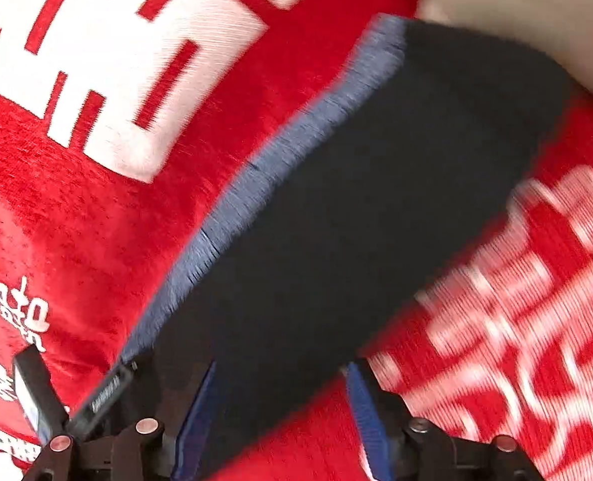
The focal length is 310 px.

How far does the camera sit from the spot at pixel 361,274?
14.8 cm.
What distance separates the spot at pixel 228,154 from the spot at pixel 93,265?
17.8 cm.
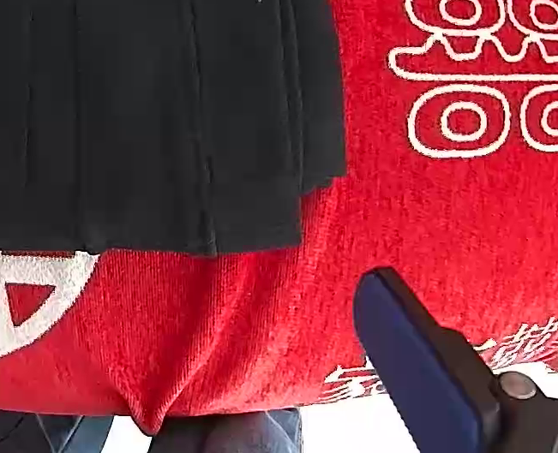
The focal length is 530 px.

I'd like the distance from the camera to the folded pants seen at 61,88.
20.8 cm.
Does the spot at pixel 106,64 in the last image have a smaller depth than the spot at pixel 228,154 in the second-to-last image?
Yes.
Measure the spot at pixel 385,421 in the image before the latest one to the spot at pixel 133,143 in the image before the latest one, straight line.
23.7 cm.
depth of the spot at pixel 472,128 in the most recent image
32.3 cm.
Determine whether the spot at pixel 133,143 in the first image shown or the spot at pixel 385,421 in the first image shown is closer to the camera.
The spot at pixel 385,421 in the first image shown.
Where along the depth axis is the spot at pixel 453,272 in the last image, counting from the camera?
33.3 cm.
